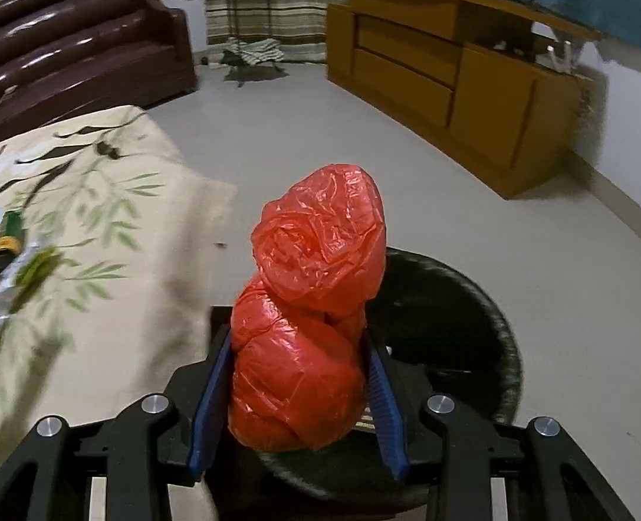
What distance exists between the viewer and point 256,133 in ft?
5.102

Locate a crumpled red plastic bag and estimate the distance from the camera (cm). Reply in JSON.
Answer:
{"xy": [311, 313], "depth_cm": 10.3}

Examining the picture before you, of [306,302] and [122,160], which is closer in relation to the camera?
[306,302]

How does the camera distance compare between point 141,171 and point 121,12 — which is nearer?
point 141,171

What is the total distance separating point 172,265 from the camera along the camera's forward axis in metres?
0.219

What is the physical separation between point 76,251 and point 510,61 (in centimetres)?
125.0

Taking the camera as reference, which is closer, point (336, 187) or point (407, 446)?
point (407, 446)

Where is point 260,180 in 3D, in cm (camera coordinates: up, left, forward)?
(29.4, 21.9, 130.2)

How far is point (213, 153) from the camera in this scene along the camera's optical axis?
1.440 m

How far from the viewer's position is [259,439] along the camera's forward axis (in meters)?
0.093

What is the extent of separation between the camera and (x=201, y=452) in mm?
66

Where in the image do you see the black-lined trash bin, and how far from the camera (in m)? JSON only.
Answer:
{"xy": [464, 313], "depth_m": 0.331}

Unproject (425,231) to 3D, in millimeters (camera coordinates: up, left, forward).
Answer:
(90, -333, 1119)

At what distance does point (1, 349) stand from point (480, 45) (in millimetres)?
1472

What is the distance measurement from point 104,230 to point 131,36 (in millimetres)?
2326

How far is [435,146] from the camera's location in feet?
4.829

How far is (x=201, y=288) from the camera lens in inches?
9.19

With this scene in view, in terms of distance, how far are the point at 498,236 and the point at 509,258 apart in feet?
0.326

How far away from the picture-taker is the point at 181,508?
13.6 cm
